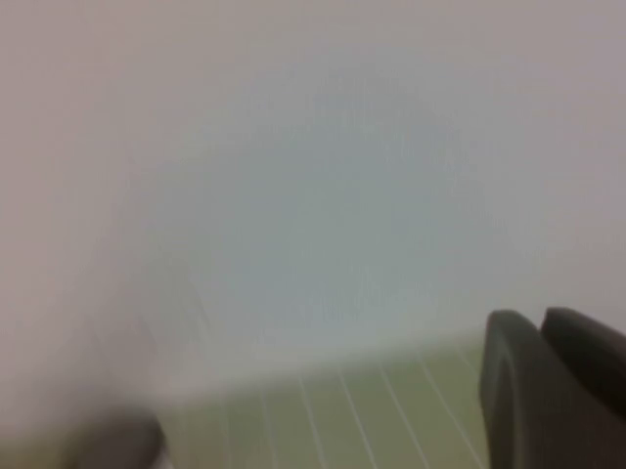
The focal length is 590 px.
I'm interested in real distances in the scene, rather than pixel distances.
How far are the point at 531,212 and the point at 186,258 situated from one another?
373 mm

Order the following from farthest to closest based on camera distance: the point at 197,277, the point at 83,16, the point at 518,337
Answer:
the point at 197,277
the point at 83,16
the point at 518,337

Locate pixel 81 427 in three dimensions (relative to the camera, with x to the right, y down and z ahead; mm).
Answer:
(-268, 211, 699)

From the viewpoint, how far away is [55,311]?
24.34 inches

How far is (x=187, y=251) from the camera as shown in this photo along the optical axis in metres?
0.607

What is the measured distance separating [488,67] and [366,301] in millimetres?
276

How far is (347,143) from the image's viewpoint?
57.5 centimetres

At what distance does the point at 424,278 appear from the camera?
0.669 meters

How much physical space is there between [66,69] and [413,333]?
1.512 feet

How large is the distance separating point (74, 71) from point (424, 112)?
1.037 feet

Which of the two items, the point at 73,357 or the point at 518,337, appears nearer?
the point at 518,337

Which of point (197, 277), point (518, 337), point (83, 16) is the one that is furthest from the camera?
point (197, 277)

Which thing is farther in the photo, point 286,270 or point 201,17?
point 286,270

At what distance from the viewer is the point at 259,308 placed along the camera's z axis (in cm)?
65.6

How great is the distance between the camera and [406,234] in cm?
63.7

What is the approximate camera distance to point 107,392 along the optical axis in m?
0.680

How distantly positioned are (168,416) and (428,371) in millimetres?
310

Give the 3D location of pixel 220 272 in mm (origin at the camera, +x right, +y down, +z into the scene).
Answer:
(-96, 26, 625)

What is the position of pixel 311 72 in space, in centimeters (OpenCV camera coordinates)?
(0.0, -15.6, 53.1)

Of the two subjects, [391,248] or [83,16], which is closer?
[83,16]

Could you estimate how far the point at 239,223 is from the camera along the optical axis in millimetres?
600

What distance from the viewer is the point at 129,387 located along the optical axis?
68.2 cm
